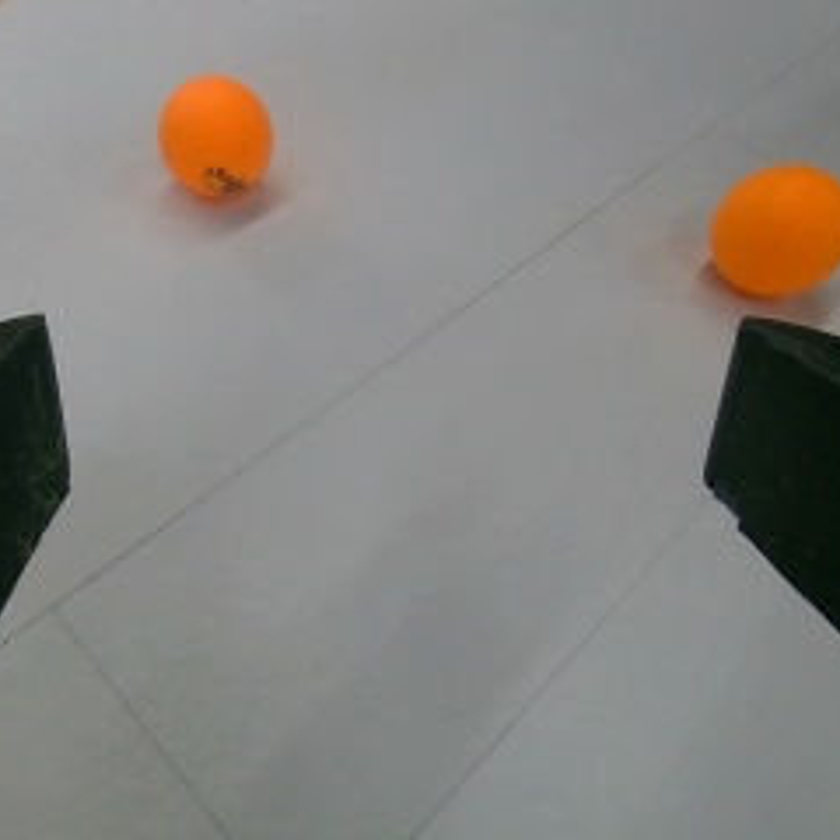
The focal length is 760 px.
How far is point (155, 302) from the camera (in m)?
0.244
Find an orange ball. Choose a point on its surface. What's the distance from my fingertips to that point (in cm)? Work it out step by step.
Where the fingertips would meet: pixel (372, 387), depth ≈ 10.8 cm
Orange ball: pixel (785, 222), depth ≈ 22.3 cm
Forward = object depth − fingertip depth = 22.3 − 10.8 = 11.5 cm
Right of the fingertips ≈ 12.7 cm
Down from the fingertips ≈ -5.4 cm
Straight-line distance = √(forward² + right² + down²) = √(11.5² + 12.7² + (-5.4)²) = 18.0 cm
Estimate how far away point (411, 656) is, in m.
0.174
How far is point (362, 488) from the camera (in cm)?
20.2
